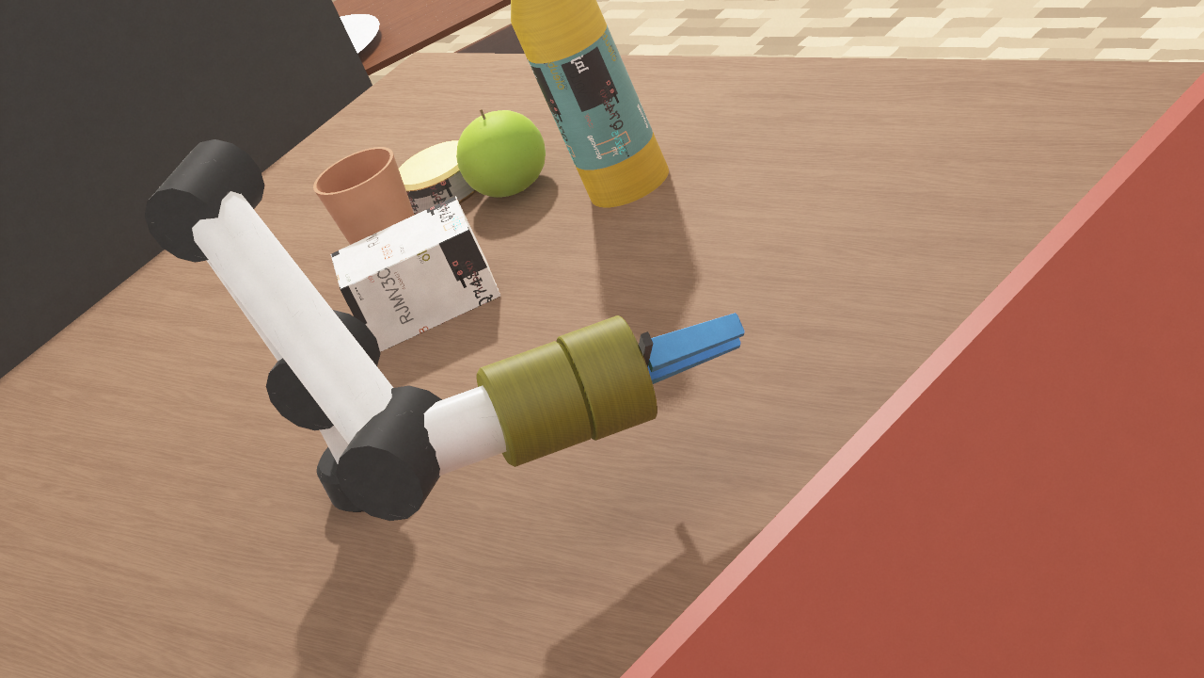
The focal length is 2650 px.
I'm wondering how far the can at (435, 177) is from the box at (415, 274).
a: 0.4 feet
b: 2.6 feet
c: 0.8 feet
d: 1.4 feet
c: 0.8 feet

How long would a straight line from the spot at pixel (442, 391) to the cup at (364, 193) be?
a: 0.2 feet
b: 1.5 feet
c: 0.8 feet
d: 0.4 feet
c: 0.8 feet

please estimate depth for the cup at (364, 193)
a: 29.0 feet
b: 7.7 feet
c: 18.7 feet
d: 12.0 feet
b: 7.7 feet

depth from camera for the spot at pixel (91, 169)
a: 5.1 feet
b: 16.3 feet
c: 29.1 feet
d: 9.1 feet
d: 9.1 feet

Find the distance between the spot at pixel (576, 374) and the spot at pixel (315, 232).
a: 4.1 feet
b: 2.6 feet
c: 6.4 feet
b: 2.6 feet

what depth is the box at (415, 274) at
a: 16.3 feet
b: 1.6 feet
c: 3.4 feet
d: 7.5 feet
d: 7.5 feet

